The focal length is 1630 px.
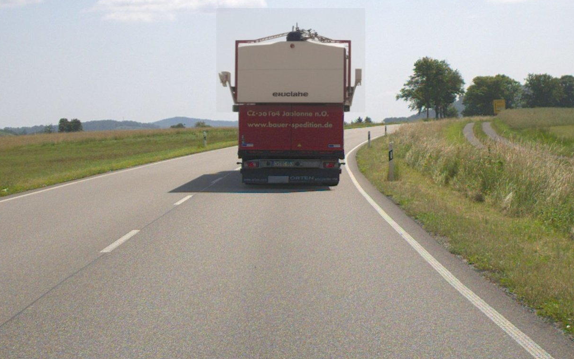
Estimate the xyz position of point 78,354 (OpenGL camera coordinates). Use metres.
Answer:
(-1.37, -1.14, -10.66)

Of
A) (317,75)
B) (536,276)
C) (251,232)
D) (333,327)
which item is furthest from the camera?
(317,75)

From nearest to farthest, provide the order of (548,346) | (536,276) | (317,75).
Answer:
(548,346)
(536,276)
(317,75)

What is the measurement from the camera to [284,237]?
22.0 metres

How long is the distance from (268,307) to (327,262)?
14.9ft

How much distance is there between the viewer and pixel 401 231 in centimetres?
2369

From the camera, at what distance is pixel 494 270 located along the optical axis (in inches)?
684

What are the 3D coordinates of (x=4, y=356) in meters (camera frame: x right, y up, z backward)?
(-1.84, -1.15, -10.59)

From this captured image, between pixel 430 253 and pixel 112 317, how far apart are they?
24.0 ft

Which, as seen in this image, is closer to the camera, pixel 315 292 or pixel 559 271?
pixel 315 292

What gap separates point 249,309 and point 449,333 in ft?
6.67

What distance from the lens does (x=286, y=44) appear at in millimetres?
38201

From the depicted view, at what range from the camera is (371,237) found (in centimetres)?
2218

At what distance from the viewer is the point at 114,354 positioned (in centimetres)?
1072

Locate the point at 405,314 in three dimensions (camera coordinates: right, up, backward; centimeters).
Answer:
(97, -109, -1323)

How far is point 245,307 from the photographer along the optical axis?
13.6 m

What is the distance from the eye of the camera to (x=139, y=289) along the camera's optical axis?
15.1m

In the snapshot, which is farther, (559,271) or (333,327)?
(559,271)

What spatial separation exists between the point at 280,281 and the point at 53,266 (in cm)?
287

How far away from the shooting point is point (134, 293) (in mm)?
14595

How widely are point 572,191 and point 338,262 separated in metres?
9.66

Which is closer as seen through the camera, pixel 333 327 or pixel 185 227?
pixel 333 327

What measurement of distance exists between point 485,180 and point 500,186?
8.40ft
